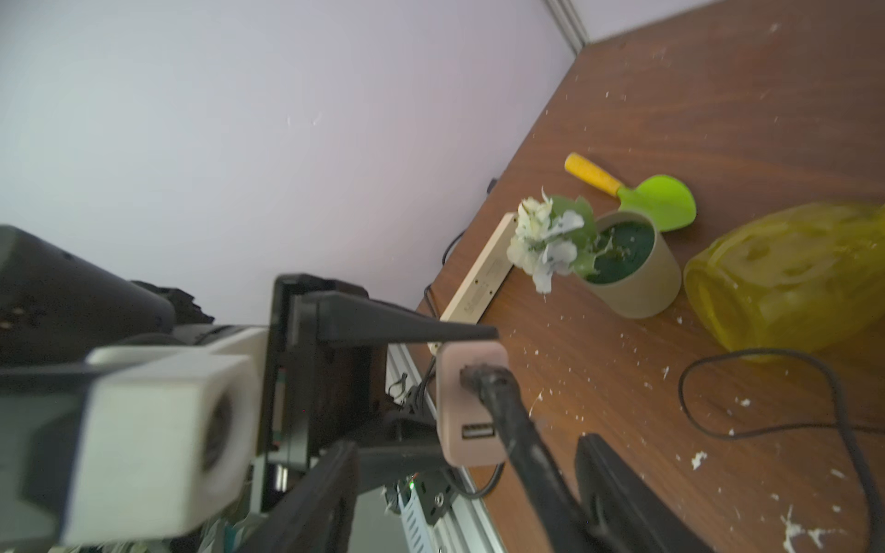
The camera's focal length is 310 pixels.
For the fingers to line up with the power strip @ (490, 269), the hand should shift 48 mm right.
From the viewpoint of this photo, the power strip @ (490, 269) is 486 mm away.
